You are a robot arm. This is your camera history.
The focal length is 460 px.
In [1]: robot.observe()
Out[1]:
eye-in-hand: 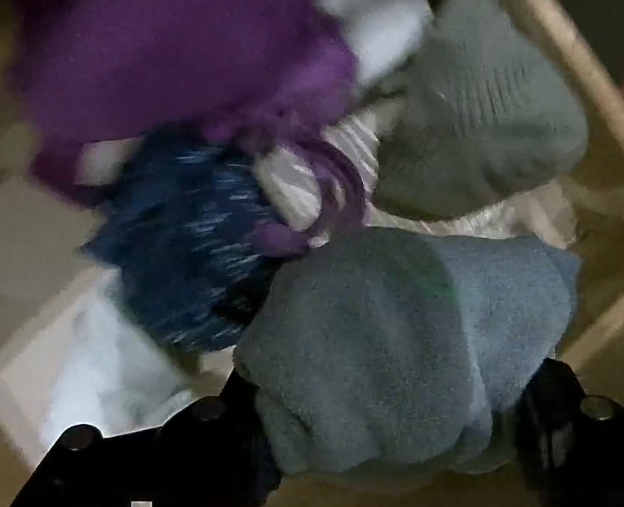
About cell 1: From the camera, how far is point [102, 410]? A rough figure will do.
About 183 mm.
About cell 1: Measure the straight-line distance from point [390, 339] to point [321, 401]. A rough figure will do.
About 17 mm.
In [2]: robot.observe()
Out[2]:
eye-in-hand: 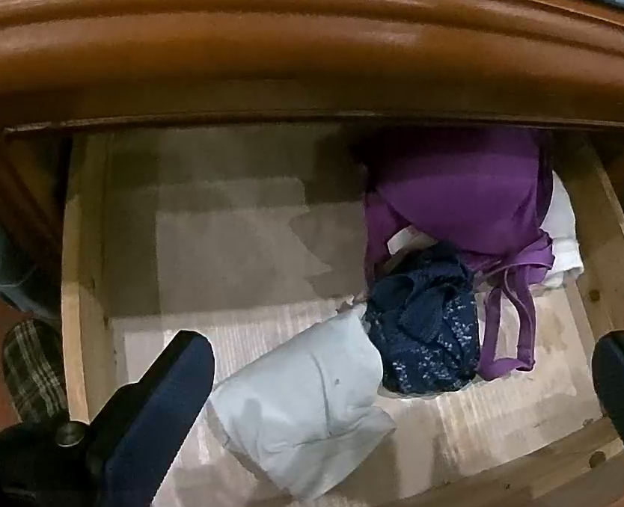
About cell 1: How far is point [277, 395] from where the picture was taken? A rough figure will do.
About 83 mm.
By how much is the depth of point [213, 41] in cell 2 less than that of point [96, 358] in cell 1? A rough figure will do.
79 mm.
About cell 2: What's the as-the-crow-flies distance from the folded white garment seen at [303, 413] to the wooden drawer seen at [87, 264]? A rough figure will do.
About 144 mm.
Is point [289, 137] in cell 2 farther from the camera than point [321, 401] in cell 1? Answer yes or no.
Yes.
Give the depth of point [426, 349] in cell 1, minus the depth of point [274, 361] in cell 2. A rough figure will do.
-184 mm.
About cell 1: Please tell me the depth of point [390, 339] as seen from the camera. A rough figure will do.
About 79 mm.
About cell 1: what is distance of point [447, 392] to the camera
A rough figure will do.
About 74 mm.
